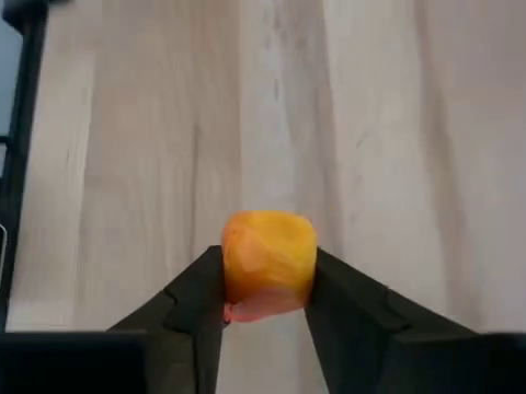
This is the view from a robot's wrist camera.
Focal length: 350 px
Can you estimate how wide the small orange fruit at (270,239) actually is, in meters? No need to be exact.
For the small orange fruit at (270,239), the width is 0.02 m.
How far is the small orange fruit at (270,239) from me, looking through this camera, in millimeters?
The depth of the small orange fruit at (270,239) is 88 mm.
